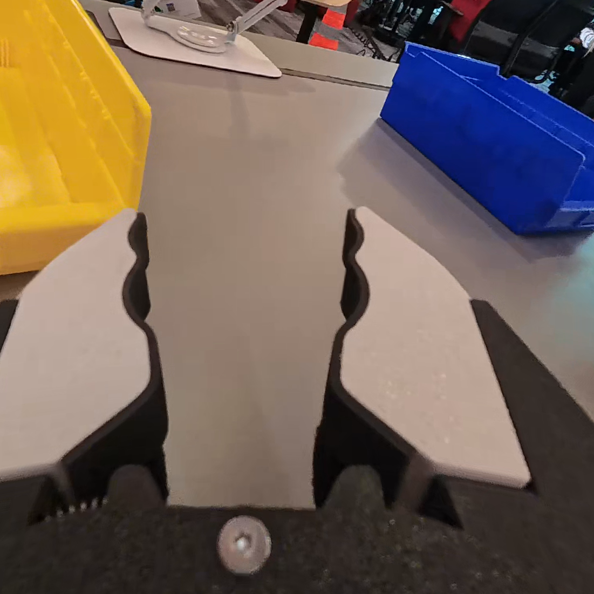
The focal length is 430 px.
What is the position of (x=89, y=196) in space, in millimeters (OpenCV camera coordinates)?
(-126, -62, 243)

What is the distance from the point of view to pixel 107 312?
8.4 cm

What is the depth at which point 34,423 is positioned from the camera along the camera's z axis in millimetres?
65

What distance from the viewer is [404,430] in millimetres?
70

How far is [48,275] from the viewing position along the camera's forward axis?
91mm

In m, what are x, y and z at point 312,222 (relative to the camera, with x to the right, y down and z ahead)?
(0.010, -0.066, 0.364)

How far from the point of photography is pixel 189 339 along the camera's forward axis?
236 mm

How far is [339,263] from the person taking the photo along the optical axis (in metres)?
0.339

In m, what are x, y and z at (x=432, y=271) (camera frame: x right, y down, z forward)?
(0.030, -0.007, 0.102)

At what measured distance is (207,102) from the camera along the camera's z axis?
44.9cm

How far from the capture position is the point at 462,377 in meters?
0.079

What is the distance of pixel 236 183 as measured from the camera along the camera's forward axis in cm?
36.0

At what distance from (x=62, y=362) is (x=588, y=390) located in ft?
1.223
